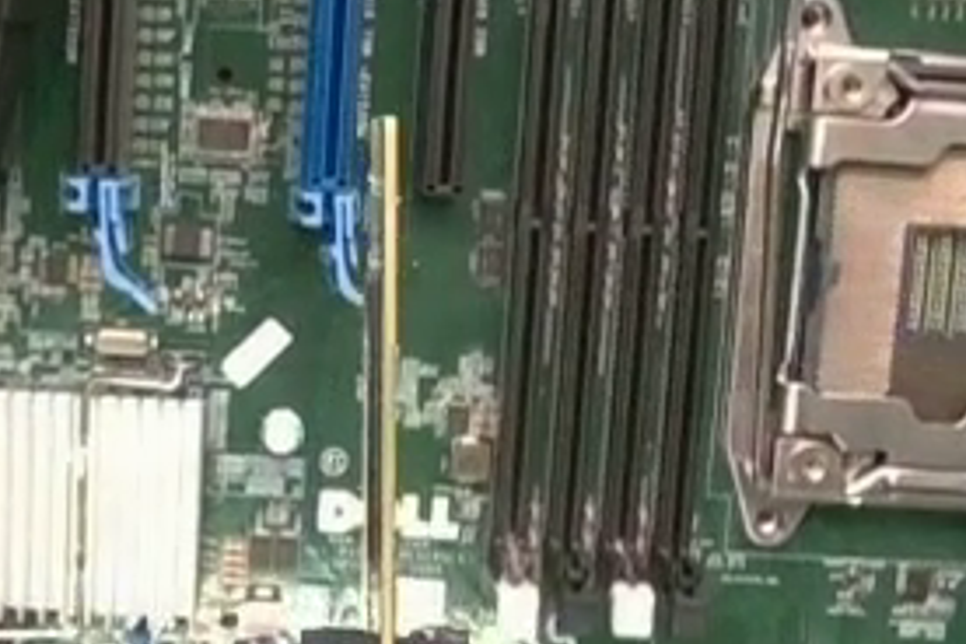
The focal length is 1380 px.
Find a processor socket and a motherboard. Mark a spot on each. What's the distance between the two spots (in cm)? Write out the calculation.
Processor socket: at (943, 264), depth ≈ 25.3 cm
Motherboard: at (708, 19), depth ≈ 24.8 cm
Offset across the image ≈ 6.3 cm
Depth offset = 25.3 - 24.8 = 0.5 cm
Straight-line distance = √(offset across the image² + depth offset²) = √(6.3² + 0.5²) = 6.3 cm
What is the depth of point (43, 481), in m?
0.25
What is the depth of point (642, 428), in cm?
25.5
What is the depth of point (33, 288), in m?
0.26
